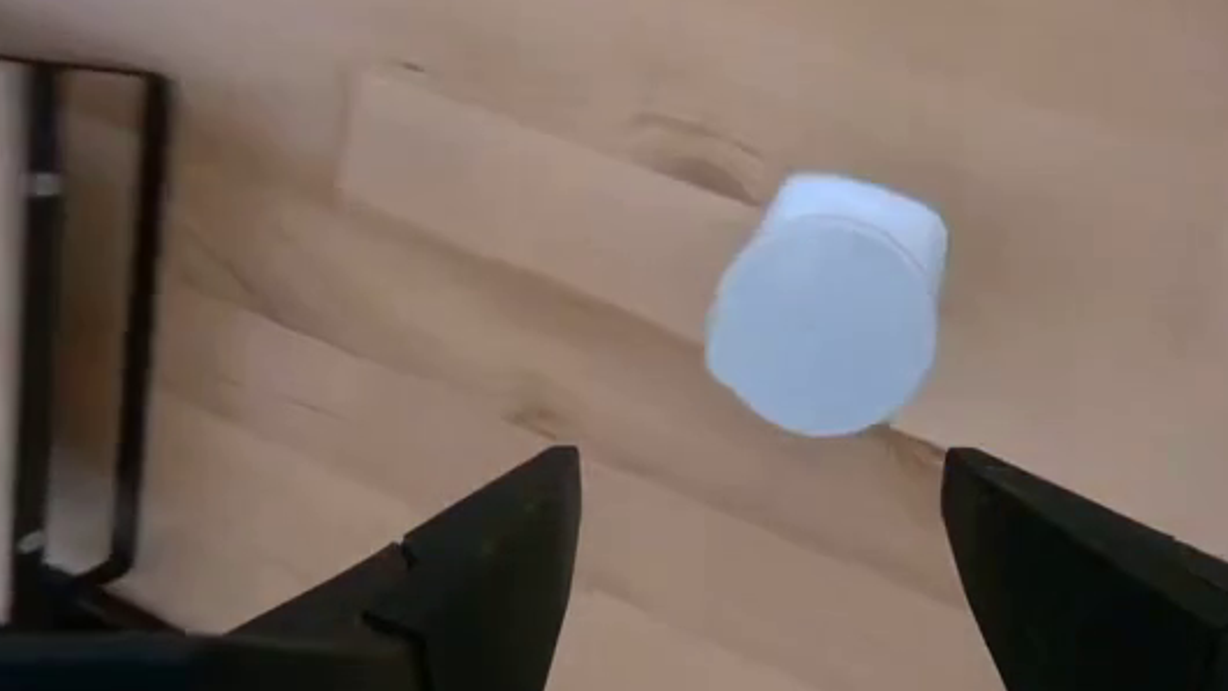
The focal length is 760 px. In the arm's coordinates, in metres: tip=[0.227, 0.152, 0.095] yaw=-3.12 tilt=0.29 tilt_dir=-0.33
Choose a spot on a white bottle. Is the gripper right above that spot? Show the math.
White bottle: pixel (828, 304)
Going straight down, the gripper lands at: (800, 413)
Offset right in the picture ≈ 0.004 m
Offset up in the picture ≈ 0.020 m
Picture right, in the arm's axes = (cos(yaw), sin(yaw)) = (cos(-3.12), sin(-3.12)) = (-1.000, -0.022)
Picture up, in the arm's axes = (-sin(yaw), cos(yaw)) = (0.022, -1.000)
Move = offset right × picture right + offset up × picture up = 0.004 × (-1.000, -0.022) + 0.020 × (0.022, -1.000) = (-0.004, -0.020) m
Target = tip + move = (0.227, 0.152) + (-0.004, -0.020) = (0.223, 0.132) m
Length of the move = √((-0.004)² + (-0.020)²) = 0.02040 m
Lined up (within 0.02 m)? 0.02040 ≥ 0.02, so no
